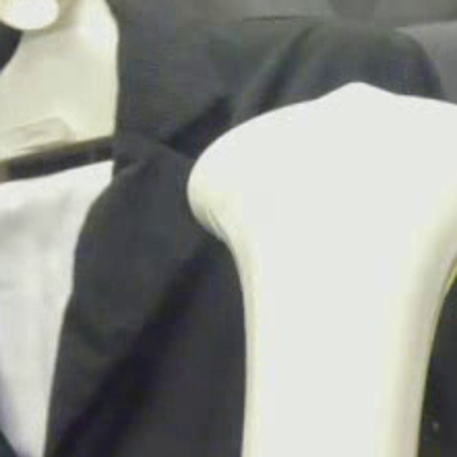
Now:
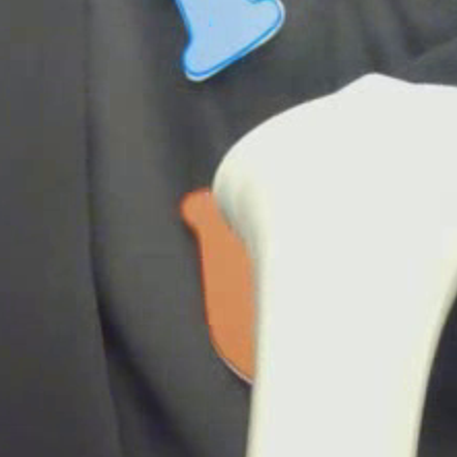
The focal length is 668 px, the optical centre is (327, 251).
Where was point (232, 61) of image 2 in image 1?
out of view
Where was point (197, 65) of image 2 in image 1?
out of view
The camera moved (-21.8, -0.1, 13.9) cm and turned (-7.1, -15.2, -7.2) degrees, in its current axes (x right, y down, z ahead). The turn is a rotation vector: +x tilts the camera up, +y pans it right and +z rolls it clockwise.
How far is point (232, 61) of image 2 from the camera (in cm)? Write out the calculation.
Same point in image 1: out of view, so can't triangulate
Depth ≈ 80.3 cm
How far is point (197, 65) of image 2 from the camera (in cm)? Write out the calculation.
Same point in image 1: out of view, so can't triangulate
Depth ≈ 82.4 cm
